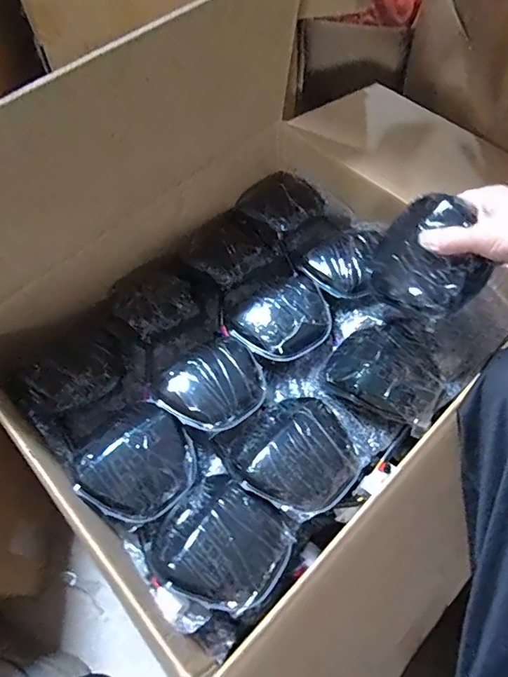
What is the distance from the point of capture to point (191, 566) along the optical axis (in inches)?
17.05

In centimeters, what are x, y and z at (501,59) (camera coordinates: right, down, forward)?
(34.8, -39.3, 67.5)

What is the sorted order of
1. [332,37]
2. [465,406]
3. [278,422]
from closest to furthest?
[465,406]
[278,422]
[332,37]

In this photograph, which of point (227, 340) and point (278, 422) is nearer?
point (278, 422)

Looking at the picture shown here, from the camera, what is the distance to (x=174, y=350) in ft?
2.061

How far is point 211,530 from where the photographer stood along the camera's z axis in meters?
0.449

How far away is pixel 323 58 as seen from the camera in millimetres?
1140

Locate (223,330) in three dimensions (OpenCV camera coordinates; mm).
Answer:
(-40, -11, 630)

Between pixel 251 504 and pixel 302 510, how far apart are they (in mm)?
51

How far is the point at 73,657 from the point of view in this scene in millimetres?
690

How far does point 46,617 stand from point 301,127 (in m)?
0.807

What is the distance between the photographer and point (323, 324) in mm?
578

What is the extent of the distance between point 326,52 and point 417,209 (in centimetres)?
81.4

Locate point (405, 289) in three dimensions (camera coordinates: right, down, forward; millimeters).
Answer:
(159, -52, 505)

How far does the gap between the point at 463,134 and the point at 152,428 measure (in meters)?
0.613

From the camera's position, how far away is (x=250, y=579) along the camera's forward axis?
1.428 ft

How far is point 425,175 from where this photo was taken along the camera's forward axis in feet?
2.196

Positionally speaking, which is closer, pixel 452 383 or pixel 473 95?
pixel 452 383

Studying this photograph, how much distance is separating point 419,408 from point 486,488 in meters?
0.102

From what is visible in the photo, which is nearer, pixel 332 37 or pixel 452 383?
pixel 452 383

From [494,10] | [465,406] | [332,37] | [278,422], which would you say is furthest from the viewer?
[332,37]

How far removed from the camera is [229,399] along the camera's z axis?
1.733 ft

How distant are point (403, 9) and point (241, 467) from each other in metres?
1.195
